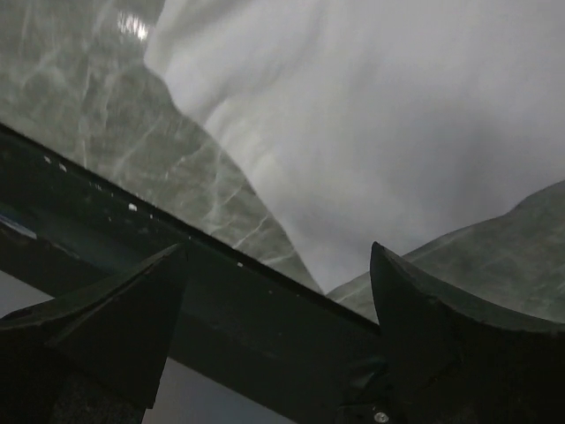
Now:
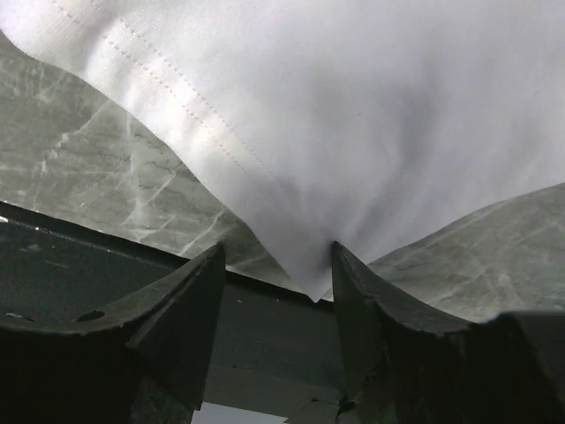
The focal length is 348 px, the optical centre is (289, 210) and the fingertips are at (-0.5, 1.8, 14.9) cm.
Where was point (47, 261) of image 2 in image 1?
[150, 241]
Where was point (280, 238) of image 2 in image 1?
[305, 241]
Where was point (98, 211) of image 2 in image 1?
[190, 209]
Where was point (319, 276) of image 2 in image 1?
[329, 275]
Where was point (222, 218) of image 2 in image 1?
[266, 222]
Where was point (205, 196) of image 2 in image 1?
[257, 205]
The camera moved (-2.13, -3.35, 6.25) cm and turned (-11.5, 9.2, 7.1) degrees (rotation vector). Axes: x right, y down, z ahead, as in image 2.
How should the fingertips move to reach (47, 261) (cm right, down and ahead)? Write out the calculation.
In image 1: (150, 241)
Lens distortion: small
With the camera's turn undone = (150, 241) rotated by (11.5, -9.2, -7.1) degrees = (82, 193)
Shift in y = 193 - 261 = -68 px
Pixels from centre = 193 - 210 = -17 px
Depth = (focal length * move down - pixels from centre * move ahead) / shift = (348 * (-3.35) - (-17) * 6.25) / (-68) = (-1165.8 - (-106.25)) / (-68) = -1059.55 / (-68) = 15.6 cm
Right of the camera: about -11.0 cm
Down from the camera: about 2.3 cm
Offset = (right, down, depth) - fingertips = (-11.0, 2.3, 15.6) - (-0.5, 1.8, 14.9) = (-10.5, 0.5, 0.7) cm
If I closed now, would that point be between the fingertips? no
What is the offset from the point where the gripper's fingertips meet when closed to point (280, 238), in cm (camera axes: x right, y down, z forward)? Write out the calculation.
In image 1: (305, 241)
Lens distortion: small
With the camera's turn undone = (305, 241) rotated by (11.5, -9.2, -7.1) degrees = (248, 172)
Shift in y = 172 - 238 = -66 px
Pixels from centre = 172 - 210 = -38 px
Depth = (focal length * move down - pixels from centre * move ahead) / shift = (348 * (-3.35) - (-38) * 6.25) / (-66) = (-1165.8 - (-237.5)) / (-66) = -928.3 / (-66) = 14.1 cm
Right of the camera = (x - centre x) * depth / focal length = (280 - 289) * 14.1 / 348 = -0.4 cm
Down from the camera = (y - centre y) * depth / focal length = (238 - 210) * 14.1 / 348 = 1.1 cm
Offset = (right, down, depth) - fingertips = (-0.4, 1.1, 14.1) - (-0.5, 1.8, 14.9) = (0.1, -0.7, -0.8) cm
If I closed now, would that point be between the fingertips? maybe
